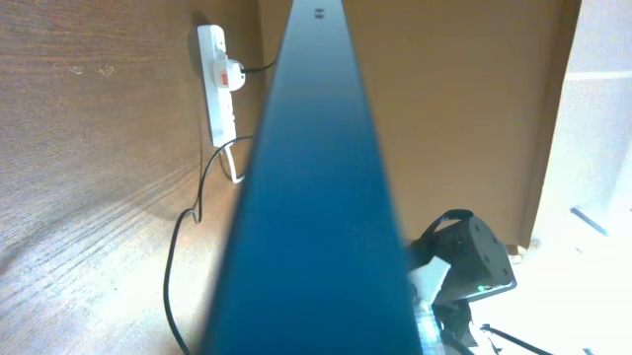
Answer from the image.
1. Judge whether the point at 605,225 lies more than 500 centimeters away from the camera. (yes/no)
no
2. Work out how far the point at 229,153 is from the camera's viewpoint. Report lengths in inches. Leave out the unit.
26
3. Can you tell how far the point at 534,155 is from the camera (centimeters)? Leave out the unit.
89
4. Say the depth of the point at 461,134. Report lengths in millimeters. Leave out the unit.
891
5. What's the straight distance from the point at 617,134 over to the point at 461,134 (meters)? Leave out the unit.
2.21
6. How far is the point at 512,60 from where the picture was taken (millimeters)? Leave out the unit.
822
